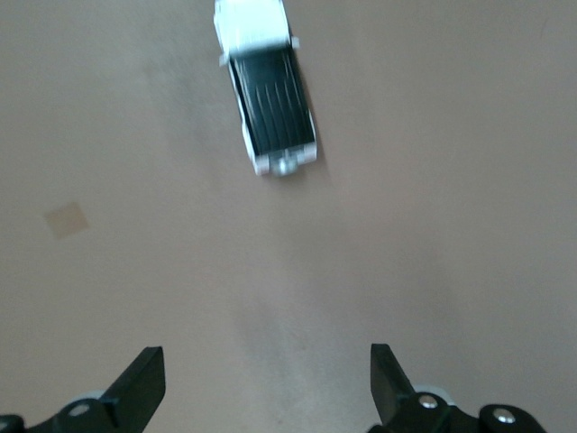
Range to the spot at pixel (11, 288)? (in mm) 288 mm
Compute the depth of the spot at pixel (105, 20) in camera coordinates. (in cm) 26.6 cm
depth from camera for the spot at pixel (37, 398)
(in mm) 300 mm
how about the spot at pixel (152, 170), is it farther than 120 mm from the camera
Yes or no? Yes
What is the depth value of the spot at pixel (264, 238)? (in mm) 292 mm
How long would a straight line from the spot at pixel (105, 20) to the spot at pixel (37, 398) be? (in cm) 31.9 cm
